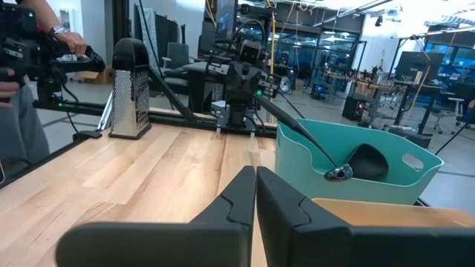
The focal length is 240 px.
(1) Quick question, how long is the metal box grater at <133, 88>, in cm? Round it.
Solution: 25 cm
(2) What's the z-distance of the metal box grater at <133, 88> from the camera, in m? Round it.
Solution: 0.59 m
